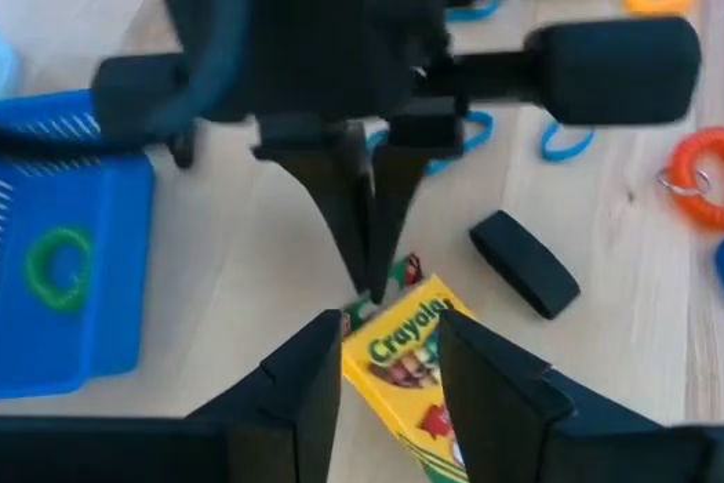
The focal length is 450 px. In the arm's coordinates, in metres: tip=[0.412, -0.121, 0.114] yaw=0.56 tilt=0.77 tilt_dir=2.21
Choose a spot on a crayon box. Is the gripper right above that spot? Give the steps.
Crayon box: at (406, 380)
Spot straight below the gripper: (389, 372)
Offset right in the image ≈ 0.006 m
Offset up in the image ≈ -0.003 m
Image right, in the arm's axes = (cos(yaw), sin(yaw)) = (cos(0.56), sin(0.56)) = (0.847, 0.531)
Image up, in the arm's axes = (-sin(yaw), cos(yaw)) = (-0.531, 0.847)
Move = offset right × image right + offset up × image up = 0.006 × (0.847, 0.531) + (-0.003) × (-0.531, 0.847) = (0.007, 0.001) m
New position = tip + move = (0.412, -0.121) + (0.007, 0.001) = (0.419, -0.120) m
Length of the move = √(0.007² + 0.001²) = 0.007 m
Lined up (within 0.02 m)? 0.007 < 0.02, so yes
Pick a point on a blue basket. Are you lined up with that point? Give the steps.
Blue basket: at (26, 262)
Spot straight below the gripper: (389, 372)
Offset right in the image ≈ -0.202 m
Offset up in the image ≈ 0.070 m
Image right, in the arm's axes = (cos(yaw), sin(yaw)) = (cos(0.56), sin(0.56)) = (0.847, 0.531)
Image up, in the arm's axes = (-sin(yaw), cos(yaw)) = (-0.531, 0.847)
Move = offset right × image right + offset up × image up = -0.202 × (0.847, 0.531) + 0.070 × (-0.531, 0.847) = (-0.208, -0.048) m
New position = tip + move = (0.412, -0.121) + (-0.208, -0.048) = (0.204, -0.169) m
Length of the move = √((-0.208)² + (-0.048)²) = 0.213 m
Lined up (within 0.02 m)? 0.213 ≥ 0.02, so no
